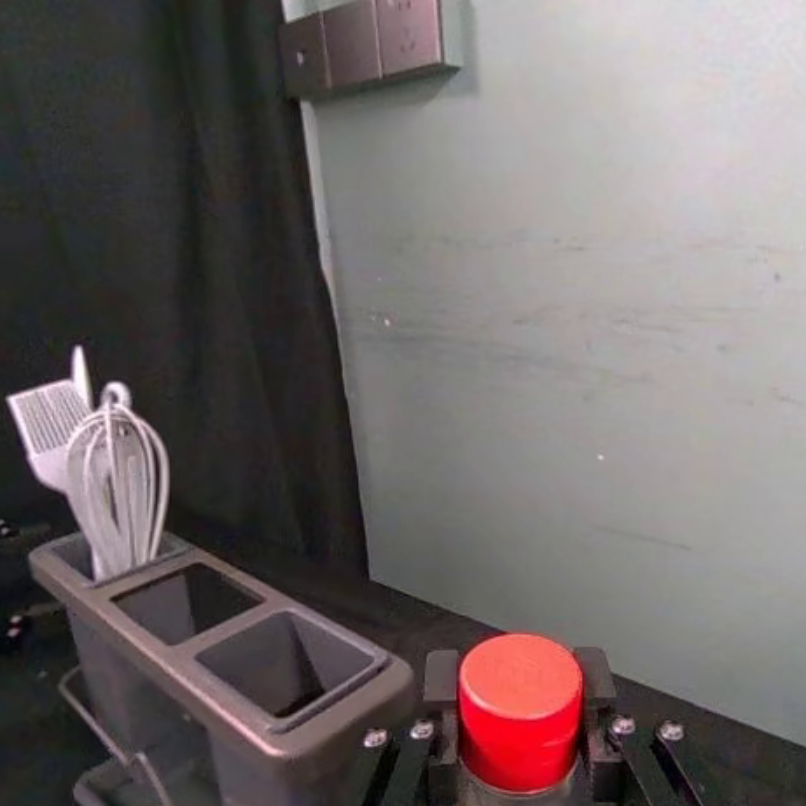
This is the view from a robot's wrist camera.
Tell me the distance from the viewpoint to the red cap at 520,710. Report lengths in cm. 12.6cm
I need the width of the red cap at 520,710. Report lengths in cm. 2.4cm
